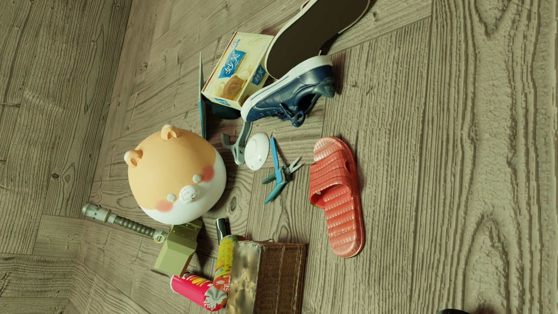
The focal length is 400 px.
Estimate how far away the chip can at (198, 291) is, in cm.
110.0
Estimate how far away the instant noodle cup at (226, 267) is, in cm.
96.3
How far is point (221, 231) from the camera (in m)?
1.073
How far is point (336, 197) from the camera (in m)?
0.733
